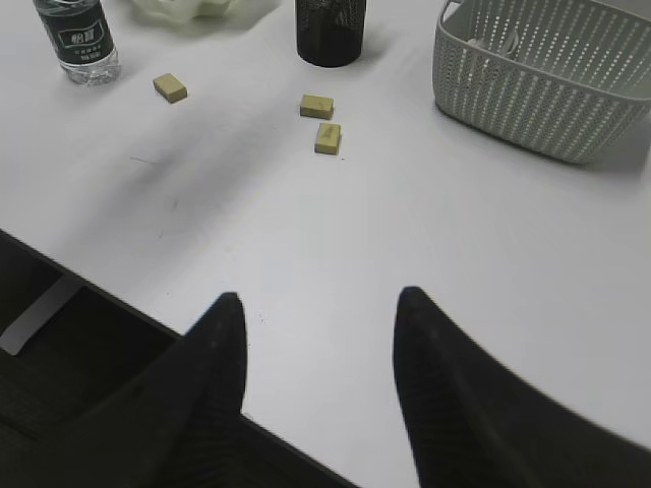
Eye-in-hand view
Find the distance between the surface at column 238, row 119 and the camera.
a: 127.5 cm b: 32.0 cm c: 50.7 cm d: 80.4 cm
c
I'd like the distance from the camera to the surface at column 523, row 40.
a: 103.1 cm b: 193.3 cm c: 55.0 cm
c
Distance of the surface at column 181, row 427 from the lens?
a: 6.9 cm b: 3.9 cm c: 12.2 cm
a
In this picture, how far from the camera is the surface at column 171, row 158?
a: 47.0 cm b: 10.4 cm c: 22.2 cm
a
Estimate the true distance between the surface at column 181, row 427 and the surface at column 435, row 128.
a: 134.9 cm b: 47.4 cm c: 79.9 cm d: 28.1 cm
b
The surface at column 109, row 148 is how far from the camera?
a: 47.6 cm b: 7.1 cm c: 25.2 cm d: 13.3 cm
a
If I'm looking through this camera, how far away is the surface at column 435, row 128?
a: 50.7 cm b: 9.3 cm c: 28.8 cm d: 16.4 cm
a
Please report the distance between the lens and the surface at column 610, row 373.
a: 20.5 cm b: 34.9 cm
b
